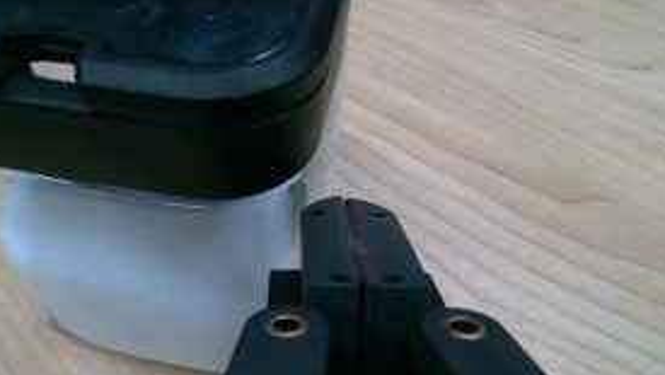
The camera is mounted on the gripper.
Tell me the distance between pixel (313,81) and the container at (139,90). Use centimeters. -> Pixel (313,81) and the container at (139,90) are 2.4 cm apart.
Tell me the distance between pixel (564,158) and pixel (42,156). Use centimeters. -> Pixel (564,158) and pixel (42,156) are 17.6 cm apart.
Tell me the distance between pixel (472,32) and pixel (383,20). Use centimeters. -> Pixel (472,32) and pixel (383,20) are 4.2 cm apart.
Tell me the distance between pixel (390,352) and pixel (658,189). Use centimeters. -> Pixel (390,352) and pixel (658,189) are 15.4 cm apart.
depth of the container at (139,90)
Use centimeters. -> In camera coordinates, the container at (139,90) has a depth of 6.7 cm.
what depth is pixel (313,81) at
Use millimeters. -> The distance from the camera to pixel (313,81) is 75 mm.
